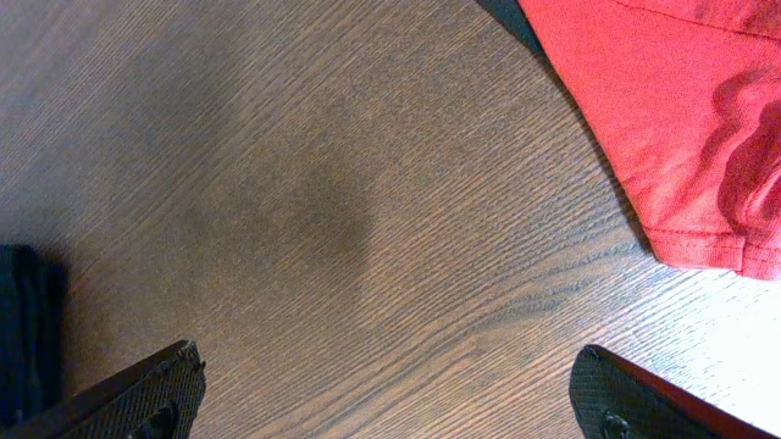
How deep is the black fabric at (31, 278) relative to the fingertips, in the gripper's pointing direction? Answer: 16.2cm.
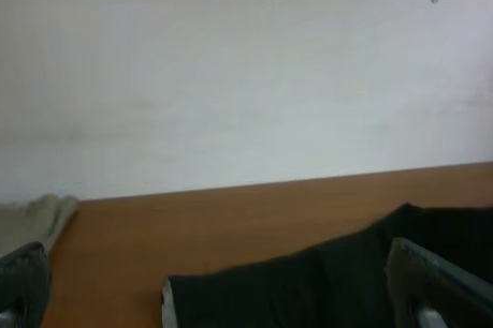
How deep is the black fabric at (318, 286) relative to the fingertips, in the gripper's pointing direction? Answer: 21.3cm.
